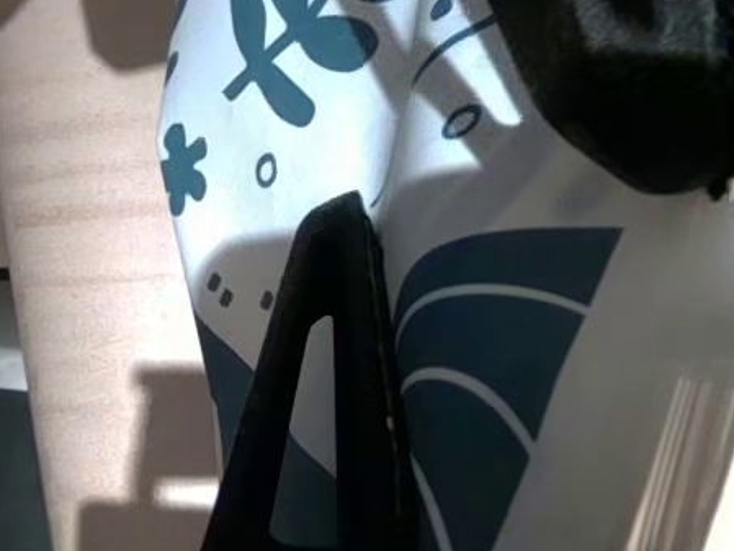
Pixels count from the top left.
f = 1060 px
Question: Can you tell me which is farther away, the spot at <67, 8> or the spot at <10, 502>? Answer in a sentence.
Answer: That would be the spot at <10, 502>.

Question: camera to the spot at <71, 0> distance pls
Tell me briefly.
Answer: 27.4cm, roughly.

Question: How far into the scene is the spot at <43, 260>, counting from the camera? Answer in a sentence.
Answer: The depth is 26.3cm.

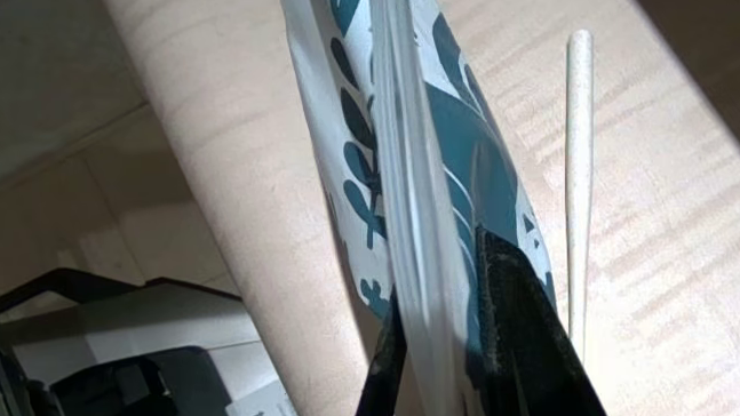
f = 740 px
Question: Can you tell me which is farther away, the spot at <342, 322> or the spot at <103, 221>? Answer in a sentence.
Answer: That would be the spot at <103, 221>.

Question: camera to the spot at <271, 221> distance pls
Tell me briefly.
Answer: 30.7cm, roughly.

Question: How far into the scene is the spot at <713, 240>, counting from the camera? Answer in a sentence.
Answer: The depth is 28.5cm.

